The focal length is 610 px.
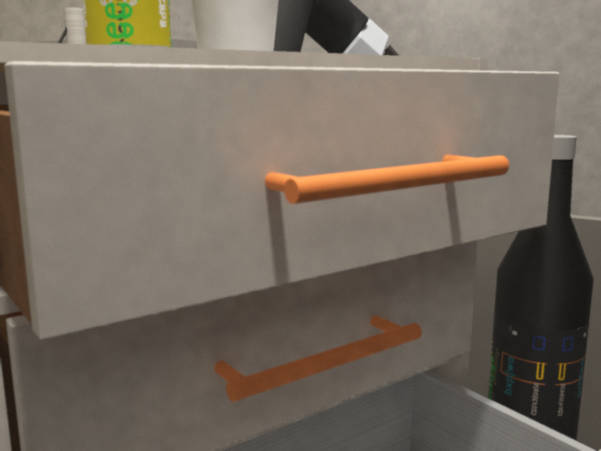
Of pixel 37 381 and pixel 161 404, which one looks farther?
pixel 161 404

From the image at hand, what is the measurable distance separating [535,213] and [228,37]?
0.814 ft

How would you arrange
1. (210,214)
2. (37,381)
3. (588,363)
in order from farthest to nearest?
(588,363) → (37,381) → (210,214)

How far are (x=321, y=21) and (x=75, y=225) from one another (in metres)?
0.636

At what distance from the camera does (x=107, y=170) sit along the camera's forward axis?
24.1cm

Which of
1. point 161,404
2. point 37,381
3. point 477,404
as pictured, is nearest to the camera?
point 37,381

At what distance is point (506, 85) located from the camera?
37.9 centimetres

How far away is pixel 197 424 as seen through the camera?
0.357m

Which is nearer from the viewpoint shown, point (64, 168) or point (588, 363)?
point (64, 168)

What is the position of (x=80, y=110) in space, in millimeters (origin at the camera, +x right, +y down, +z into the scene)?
(-83, -43, 231)

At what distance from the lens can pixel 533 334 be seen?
49.5 centimetres

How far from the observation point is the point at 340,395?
42.4 cm

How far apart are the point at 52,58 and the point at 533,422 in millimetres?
404

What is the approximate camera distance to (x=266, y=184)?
286 mm

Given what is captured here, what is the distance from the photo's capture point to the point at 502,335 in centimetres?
51.8

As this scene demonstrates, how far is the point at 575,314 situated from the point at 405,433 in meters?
0.184

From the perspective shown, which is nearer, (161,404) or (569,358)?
(161,404)

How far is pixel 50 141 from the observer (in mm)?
227

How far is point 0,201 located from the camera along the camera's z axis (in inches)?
10.92

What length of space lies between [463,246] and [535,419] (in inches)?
6.45

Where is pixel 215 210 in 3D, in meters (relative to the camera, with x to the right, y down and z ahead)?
(-0.038, -0.007, 0.273)

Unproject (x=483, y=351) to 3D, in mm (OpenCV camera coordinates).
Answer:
(257, 177, 863)

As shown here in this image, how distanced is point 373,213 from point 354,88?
0.068 metres
